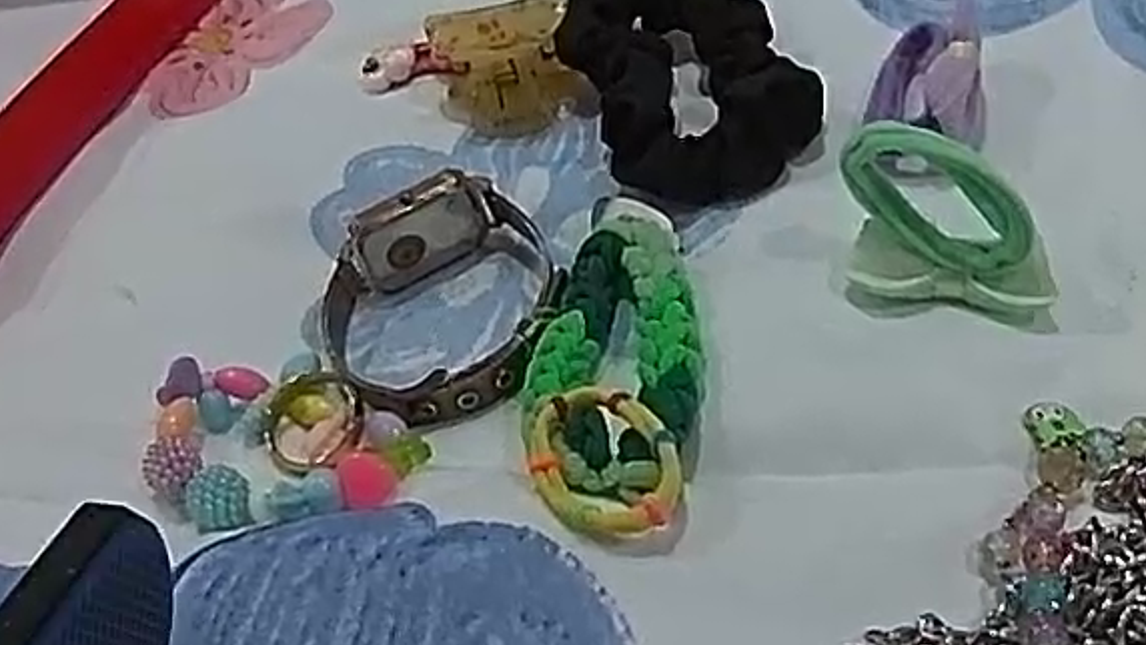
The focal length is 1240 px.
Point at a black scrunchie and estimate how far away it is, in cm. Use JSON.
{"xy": [618, 21], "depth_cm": 34.2}
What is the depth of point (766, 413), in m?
0.247
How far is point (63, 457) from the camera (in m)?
0.258
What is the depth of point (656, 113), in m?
0.307
